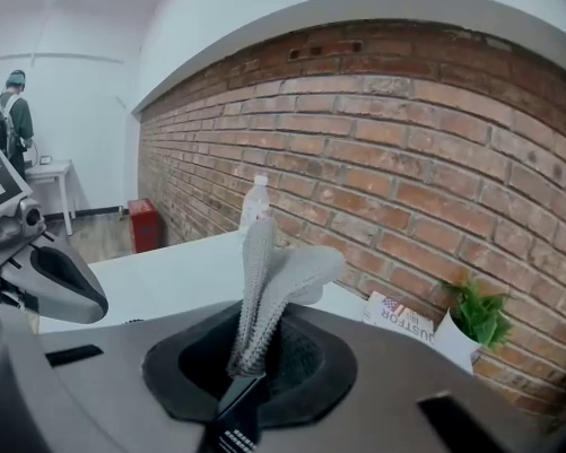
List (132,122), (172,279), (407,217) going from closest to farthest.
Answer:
(172,279)
(407,217)
(132,122)

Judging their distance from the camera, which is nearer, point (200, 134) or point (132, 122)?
point (200, 134)

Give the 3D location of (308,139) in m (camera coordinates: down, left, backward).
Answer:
(-0.237, -0.076, -0.440)

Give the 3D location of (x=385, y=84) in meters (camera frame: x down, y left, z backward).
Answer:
(-0.322, -0.253, -0.303)

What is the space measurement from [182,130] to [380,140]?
1040 millimetres

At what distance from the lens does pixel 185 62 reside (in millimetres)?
508

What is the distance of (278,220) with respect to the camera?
54.2 centimetres

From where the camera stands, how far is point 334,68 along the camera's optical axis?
352 millimetres

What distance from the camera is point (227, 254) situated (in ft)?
1.537

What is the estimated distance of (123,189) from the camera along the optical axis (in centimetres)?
172.5

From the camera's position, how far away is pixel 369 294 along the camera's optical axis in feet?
1.361

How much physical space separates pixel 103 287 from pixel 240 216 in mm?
489

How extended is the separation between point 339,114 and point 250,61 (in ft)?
1.468

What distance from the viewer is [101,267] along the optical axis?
0.254 m

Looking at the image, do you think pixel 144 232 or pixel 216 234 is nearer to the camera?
pixel 216 234

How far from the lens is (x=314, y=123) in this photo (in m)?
0.422

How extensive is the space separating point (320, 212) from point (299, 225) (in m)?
0.073
